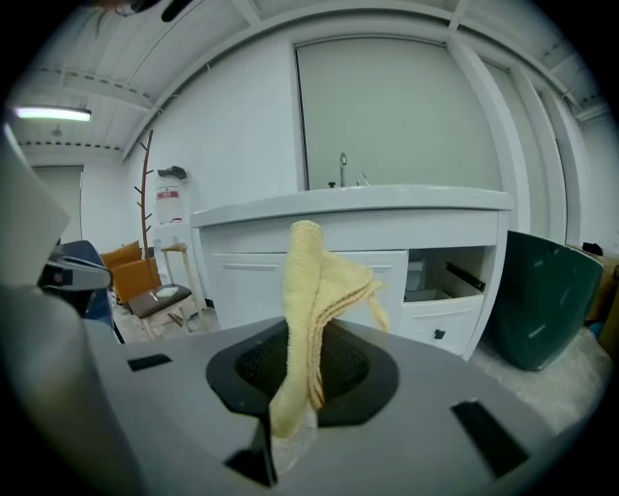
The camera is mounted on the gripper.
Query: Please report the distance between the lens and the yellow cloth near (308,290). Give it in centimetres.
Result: Approx. 9.5 centimetres.
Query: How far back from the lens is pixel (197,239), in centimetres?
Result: Approx. 113.7 centimetres.
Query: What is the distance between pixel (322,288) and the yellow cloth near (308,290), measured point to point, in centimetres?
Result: Approx. 1.1 centimetres.
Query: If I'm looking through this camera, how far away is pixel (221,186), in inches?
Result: Approx. 38.5 inches.
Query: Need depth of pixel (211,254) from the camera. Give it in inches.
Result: Approx. 17.8 inches.
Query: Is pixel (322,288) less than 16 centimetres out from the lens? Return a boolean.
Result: True
